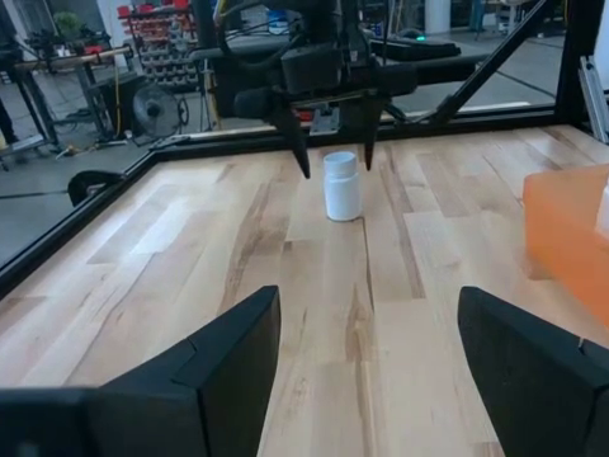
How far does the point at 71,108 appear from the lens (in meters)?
3.351

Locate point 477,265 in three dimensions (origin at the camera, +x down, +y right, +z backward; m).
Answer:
(0.033, 0.151, -0.347)

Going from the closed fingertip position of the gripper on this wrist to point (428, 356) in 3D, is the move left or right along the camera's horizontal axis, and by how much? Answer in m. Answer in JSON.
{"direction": "right", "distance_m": 0.069}

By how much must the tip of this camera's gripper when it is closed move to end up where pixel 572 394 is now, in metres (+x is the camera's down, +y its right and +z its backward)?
(0.005, 0.024, 0.048)

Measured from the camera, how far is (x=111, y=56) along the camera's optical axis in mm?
3081

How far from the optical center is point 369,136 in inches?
16.80

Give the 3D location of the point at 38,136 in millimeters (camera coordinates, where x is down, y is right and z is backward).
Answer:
(-703, -2027, -3278)

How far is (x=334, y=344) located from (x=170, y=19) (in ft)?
11.282

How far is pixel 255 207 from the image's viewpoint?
511mm

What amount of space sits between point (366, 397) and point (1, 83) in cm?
389.1

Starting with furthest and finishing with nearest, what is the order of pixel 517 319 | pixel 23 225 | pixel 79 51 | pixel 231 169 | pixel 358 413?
pixel 79 51
pixel 23 225
pixel 231 169
pixel 358 413
pixel 517 319

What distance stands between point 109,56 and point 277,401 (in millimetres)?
3411

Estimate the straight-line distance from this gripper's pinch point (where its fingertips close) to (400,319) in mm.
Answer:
218

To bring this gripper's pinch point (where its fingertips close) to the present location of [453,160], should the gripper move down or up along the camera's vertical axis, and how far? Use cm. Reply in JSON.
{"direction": "up", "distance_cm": 11.2}

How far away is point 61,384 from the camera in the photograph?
321mm

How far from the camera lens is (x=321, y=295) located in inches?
13.85

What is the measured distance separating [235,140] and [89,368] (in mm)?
474

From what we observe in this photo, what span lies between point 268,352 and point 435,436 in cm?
19.2

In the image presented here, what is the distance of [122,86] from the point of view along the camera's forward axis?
2928 mm

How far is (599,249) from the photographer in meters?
0.263

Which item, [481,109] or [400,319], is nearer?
[400,319]

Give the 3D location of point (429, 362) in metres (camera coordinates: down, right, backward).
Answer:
(0.092, 0.086, -0.276)

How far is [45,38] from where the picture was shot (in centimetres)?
302.3

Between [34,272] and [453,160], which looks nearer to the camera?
[34,272]

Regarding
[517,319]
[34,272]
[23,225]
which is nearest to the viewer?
[517,319]

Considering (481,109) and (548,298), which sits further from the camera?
(481,109)

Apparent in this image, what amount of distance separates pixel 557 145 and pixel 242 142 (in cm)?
48.1
